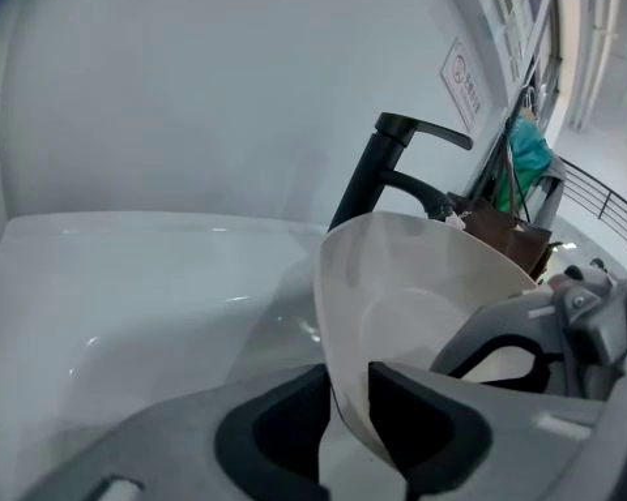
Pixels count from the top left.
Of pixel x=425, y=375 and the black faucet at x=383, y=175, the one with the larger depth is the black faucet at x=383, y=175.
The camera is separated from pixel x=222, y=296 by 144mm.
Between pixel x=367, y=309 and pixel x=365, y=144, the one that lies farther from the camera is pixel x=365, y=144.
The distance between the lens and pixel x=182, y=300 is 128mm.
